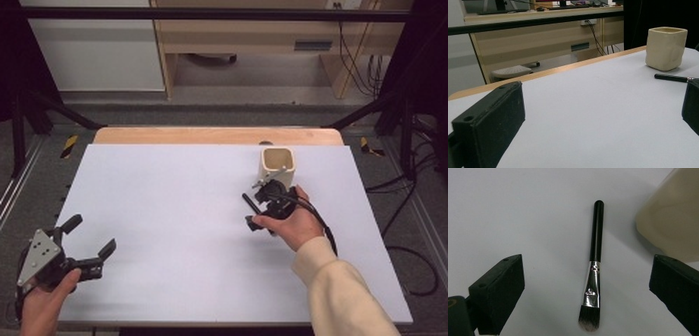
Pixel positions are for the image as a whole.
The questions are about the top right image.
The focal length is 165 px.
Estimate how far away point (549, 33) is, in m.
1.471
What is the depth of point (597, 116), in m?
0.298
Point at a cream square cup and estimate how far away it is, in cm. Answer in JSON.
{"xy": [666, 48], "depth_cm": 42.7}
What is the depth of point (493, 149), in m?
0.066
